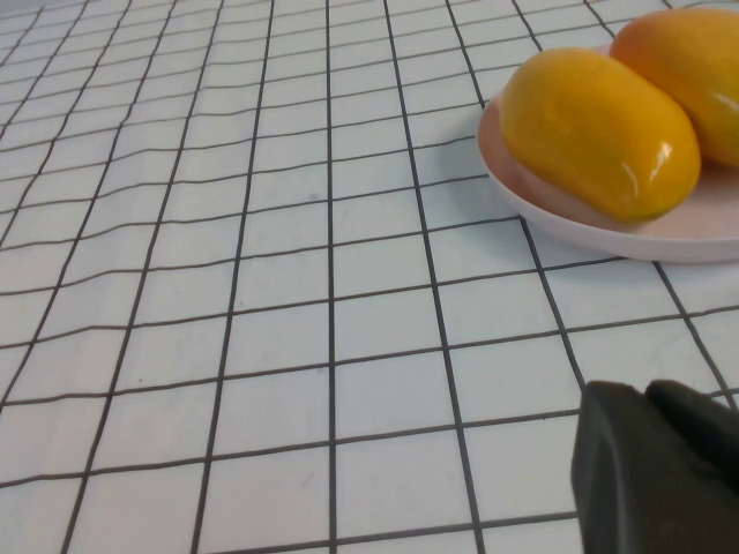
(1) I'd like the distance from the camera to the point at 620,260. Give it in millimeters.
Solution: 308 millimetres.
(2) I need the actual distance from the point at 28,330 to the point at 513,82, not the on-screen one. Give it in millimeters.
Solution: 262 millimetres.
(3) Find the depth of the point at 28,330. Give it in millimeters.
Solution: 336 millimetres.
(4) distance from camera to the point at 373,276, in millimeters?
Solution: 326 millimetres.
(5) From the viewpoint of this shot, is the point at 513,82 under 200 millimetres away? Write 1 for yes and 0 for no.
Solution: 0
